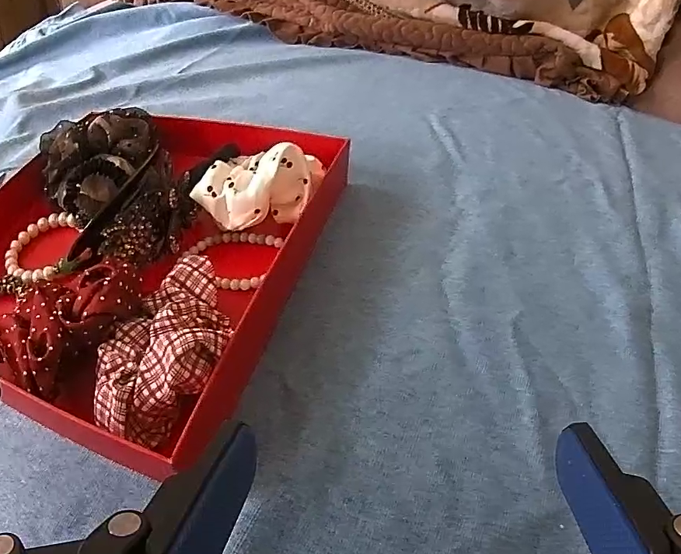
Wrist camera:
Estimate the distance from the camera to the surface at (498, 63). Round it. 0.50 m
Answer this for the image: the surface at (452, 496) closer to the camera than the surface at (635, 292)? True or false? True
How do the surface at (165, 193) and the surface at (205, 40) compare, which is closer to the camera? The surface at (165, 193)
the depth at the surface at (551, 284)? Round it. 0.27 m
